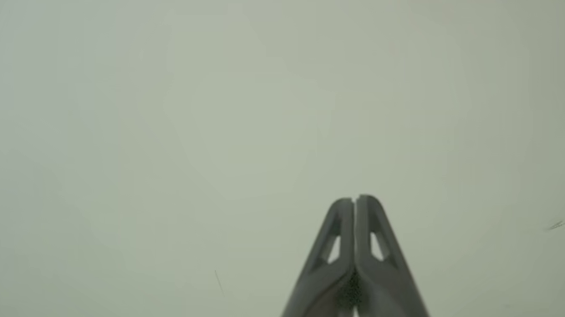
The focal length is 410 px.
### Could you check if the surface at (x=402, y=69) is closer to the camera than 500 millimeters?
no

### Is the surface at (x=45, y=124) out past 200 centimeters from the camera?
no

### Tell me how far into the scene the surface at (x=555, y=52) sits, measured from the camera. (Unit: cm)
64.5 centimeters

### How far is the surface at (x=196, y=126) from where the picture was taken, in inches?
31.0 inches

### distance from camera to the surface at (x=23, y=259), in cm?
96.7 centimeters

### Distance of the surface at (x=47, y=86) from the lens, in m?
0.796 meters

